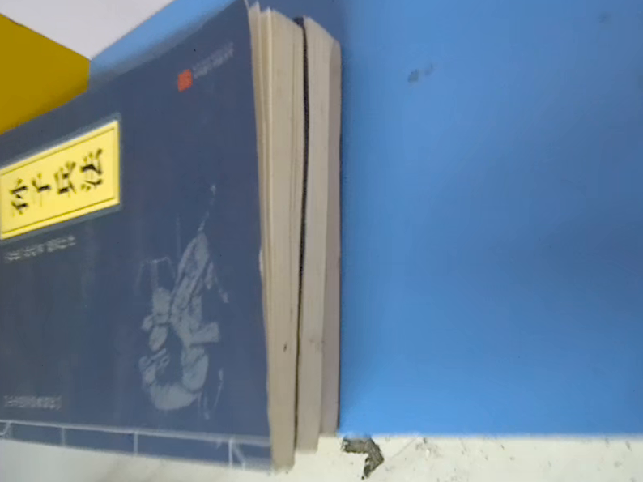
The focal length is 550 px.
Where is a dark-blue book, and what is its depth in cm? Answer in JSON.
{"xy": [160, 199], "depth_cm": 18.5}
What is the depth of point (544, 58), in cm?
15.1
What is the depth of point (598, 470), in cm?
25.9
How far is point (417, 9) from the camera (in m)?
0.181
